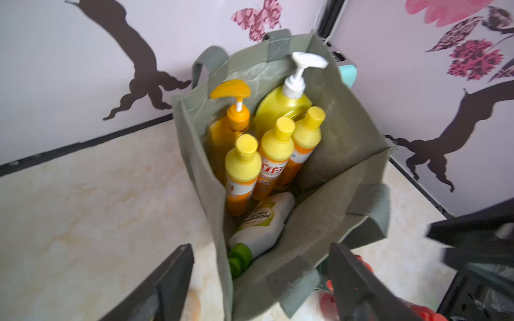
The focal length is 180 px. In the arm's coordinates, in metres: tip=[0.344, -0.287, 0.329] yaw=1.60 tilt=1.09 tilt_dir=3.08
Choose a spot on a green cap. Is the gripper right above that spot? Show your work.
Green cap: pixel (240, 255)
Where the gripper would land: (237, 274)
Offset right in the image ≈ 0.002 m
Offset up in the image ≈ 0.021 m
Image right, in the arm's axes = (cos(yaw), sin(yaw)) = (cos(1.60), sin(1.60)) = (-0.029, 1.000)
Image up, in the arm's axes = (-sin(yaw), cos(yaw)) = (-1.000, -0.029)
Move = offset right * image right + offset up * image up = 0.002 * (-0.029, 1.000) + 0.021 * (-1.000, -0.029) = (-0.021, 0.001) m
New position = tip + move = (0.344, -0.287) + (-0.021, 0.001) = (0.323, -0.286) m
Distance to move = sqrt((-0.021)^2 + 0.001^2) = 0.021 m
Lined up (within 0.02 m)? 0.021 >= 0.02, so no
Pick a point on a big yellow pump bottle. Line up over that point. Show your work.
Big yellow pump bottle: pixel (229, 127)
Where the gripper would land: (237, 274)
Offset right in the image ≈ -0.029 m
Offset up in the image ≈ 0.181 m
Image right, in the arm's axes = (cos(yaw), sin(yaw)) = (cos(1.60), sin(1.60)) = (-0.029, 1.000)
Image up, in the arm's axes = (-sin(yaw), cos(yaw)) = (-1.000, -0.029)
Move = offset right * image right + offset up * image up = -0.029 * (-0.029, 1.000) + 0.181 * (-1.000, -0.029) = (-0.180, -0.034) m
New position = tip + move = (0.344, -0.287) + (-0.180, -0.034) = (0.164, -0.321) m
Distance to move = sqrt((-0.180)^2 + (-0.034)^2) = 0.183 m
Lined up to begin with (within 0.02 m)? 0.183 >= 0.02, so no
